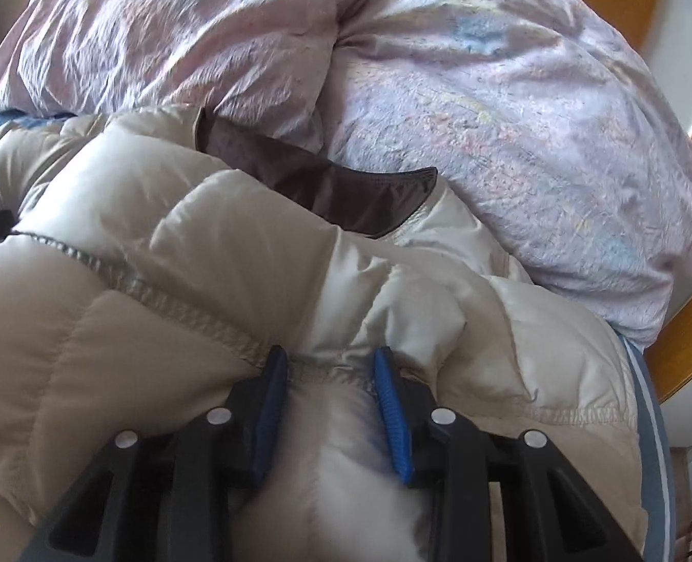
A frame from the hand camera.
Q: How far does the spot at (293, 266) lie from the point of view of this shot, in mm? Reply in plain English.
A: The spot at (293, 266) sits 118 millimetres from the camera.
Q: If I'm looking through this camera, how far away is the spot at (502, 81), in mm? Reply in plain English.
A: The z-distance from the camera to the spot at (502, 81) is 218 millimetres.
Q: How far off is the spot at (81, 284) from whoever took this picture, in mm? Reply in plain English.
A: The camera sees the spot at (81, 284) at a depth of 73 millimetres.
